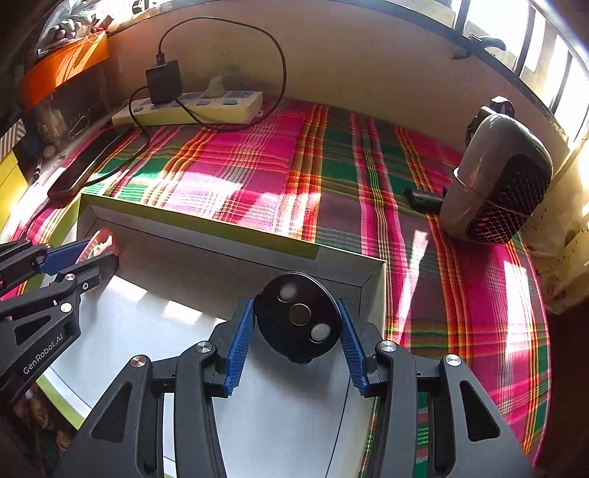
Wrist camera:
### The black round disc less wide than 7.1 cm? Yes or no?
yes

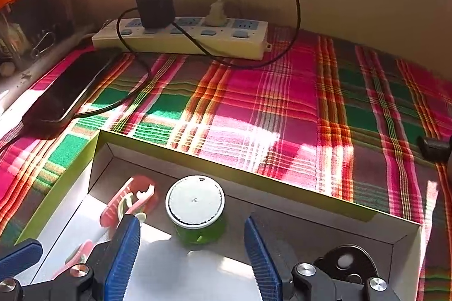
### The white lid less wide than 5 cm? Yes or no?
yes

